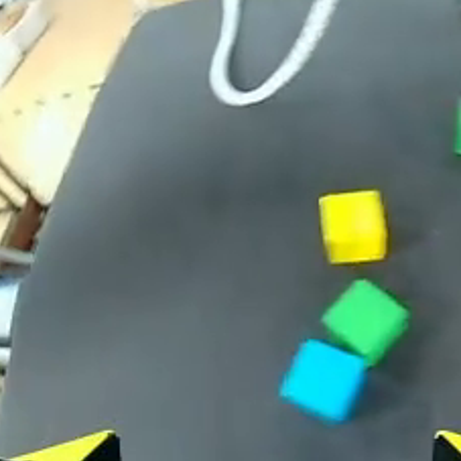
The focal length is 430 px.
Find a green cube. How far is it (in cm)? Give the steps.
Position in the image: (366, 321)
Opposite edges: (340, 298), (393, 342)
Span in the image = sqrt((393 - 340)^2 + (342 - 298)^2) = 69 px
Real span ≈ 3.5 cm
Depth = focal length * real span / span in the image = 430 * 3.5 / 69 = 21.8 cm
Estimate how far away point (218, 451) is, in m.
0.221
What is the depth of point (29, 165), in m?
1.618
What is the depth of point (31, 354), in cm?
26.9
